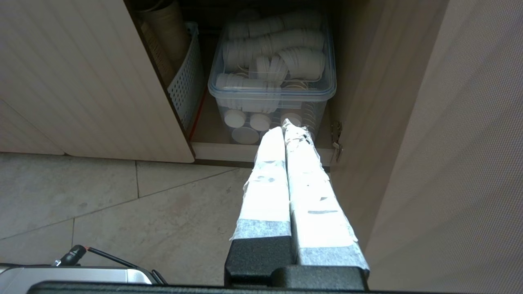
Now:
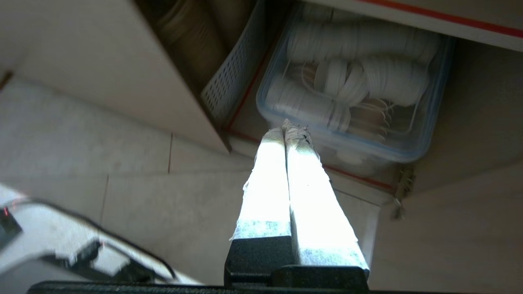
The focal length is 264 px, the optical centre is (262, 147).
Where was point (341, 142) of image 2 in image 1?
[278, 101]
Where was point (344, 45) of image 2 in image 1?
[263, 48]
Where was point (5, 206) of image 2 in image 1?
out of view
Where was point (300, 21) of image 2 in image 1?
[228, 40]
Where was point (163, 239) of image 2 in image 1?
[144, 257]
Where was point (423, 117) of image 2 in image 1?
[327, 73]
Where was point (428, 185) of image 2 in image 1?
[347, 114]
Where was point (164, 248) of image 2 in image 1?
[147, 266]
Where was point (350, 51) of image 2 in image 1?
[268, 51]
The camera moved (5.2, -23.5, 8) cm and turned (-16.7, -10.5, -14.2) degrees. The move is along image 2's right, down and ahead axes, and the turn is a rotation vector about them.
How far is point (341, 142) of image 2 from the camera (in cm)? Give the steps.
In image 1: (278, 101)
Lens distortion: small
Without the rotation = (278, 101) rotated by (16.7, 10.5, 14.2) degrees = (355, 25)
Shift in y = 25 - 142 = -117 px
Pixels from centre = 25 - 147 = -122 px
Depth = (focal length × move down - pixels from centre × move ahead) / shift = (264 × (-23.5) - (-122) × 8) / (-117) = (-6204 - (-976)) / (-117) = -5228 / (-117) = 44.7 cm
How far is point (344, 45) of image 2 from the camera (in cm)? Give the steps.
In image 1: (263, 48)
Lens distortion: small
Without the rotation = (263, 48) rotated by (16.7, 10.5, 14.2) degrees = (357, -47)
Shift in y = -47 - 45 = -92 px
Pixels from centre = -47 - 147 = -194 px
Depth = (focal length × move down - pixels from centre × move ahead) / shift = (264 × (-23.5) - (-194) × 8) / (-92) = (-6204 - (-1552)) / (-92) = -4652 / (-92) = 50.6 cm
